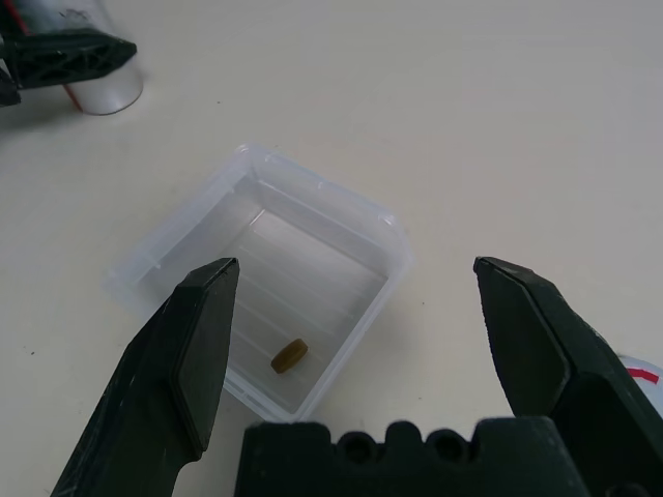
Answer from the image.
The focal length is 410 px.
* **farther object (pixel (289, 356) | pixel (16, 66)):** pixel (16, 66)
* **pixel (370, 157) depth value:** 283 mm
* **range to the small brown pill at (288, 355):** 203 mm
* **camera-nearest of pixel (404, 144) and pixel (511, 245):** pixel (511, 245)
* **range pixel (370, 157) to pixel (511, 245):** 109 mm
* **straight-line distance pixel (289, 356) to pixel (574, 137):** 238 mm
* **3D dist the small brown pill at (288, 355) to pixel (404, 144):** 168 mm
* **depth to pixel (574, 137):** 275 mm
